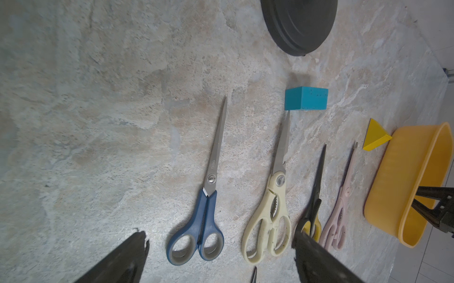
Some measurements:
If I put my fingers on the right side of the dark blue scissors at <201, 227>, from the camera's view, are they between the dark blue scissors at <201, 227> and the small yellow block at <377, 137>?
yes
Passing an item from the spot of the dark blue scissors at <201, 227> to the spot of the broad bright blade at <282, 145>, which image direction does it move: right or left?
right
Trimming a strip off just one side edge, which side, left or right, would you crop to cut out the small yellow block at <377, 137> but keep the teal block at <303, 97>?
right
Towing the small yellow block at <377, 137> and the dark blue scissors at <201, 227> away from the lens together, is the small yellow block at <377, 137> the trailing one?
no
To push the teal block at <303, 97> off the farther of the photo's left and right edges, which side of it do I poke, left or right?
right
